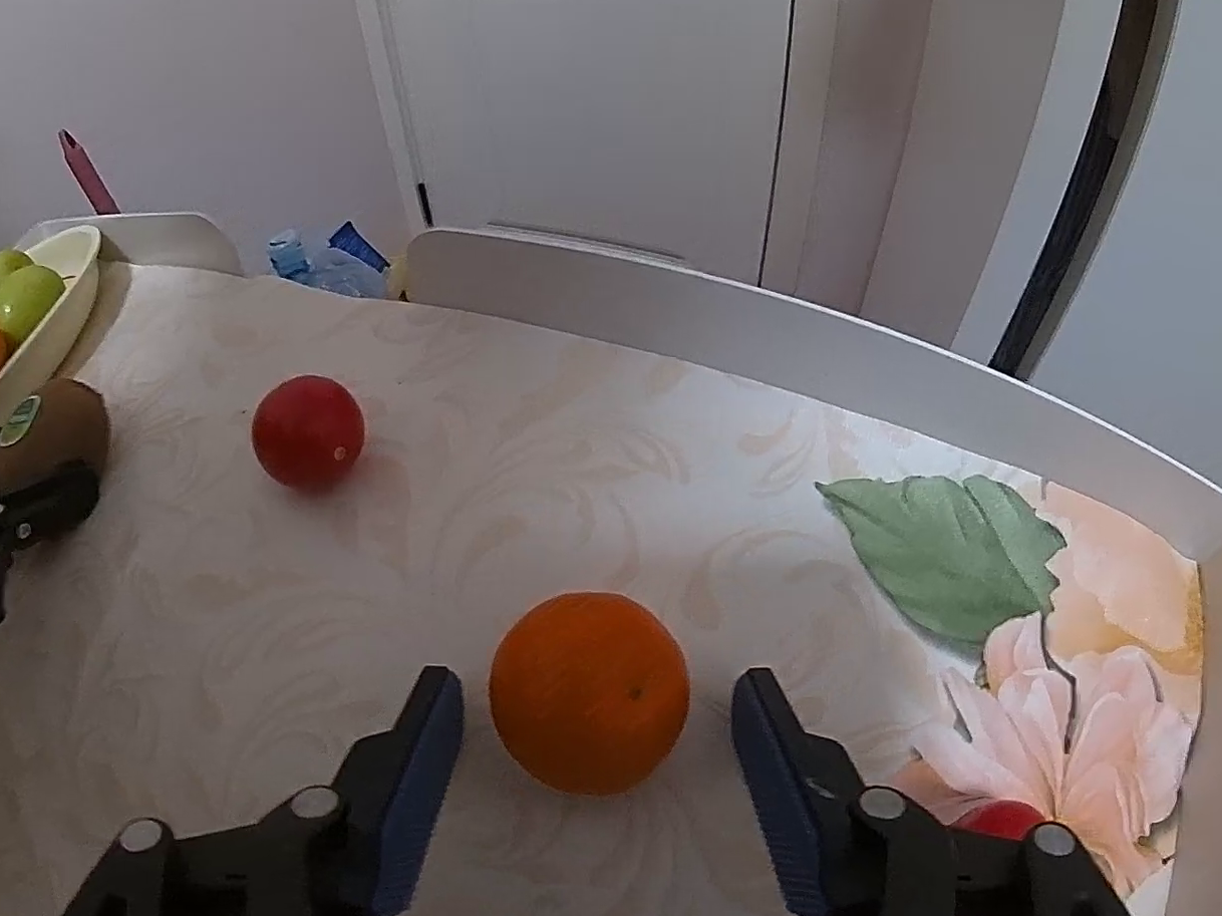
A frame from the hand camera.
Question: Which way would you flick the small orange fruit seen at <588, 674>, left or right from the camera's view, to shrink its gap to the red tomato seen at <309, 434>?
Answer: left

Question: Someone meant to say 'the left one' of the red tomato seen at <309, 434> and the small orange fruit seen at <588, 674>, as the camera sees them, but said 'the right one' by mistake. Which did they intend, the small orange fruit seen at <588, 674> or the red tomato seen at <309, 434>?
Answer: the red tomato

